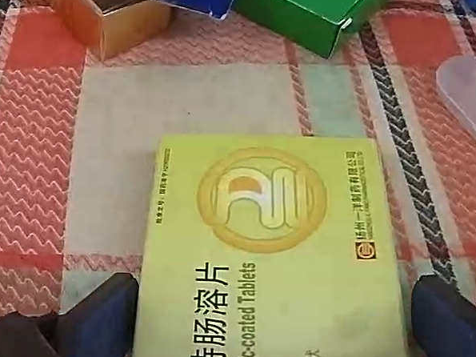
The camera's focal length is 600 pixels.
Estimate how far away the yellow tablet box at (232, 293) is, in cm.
14.3
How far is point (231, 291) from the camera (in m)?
0.137
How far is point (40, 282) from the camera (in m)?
0.158
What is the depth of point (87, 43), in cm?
21.8
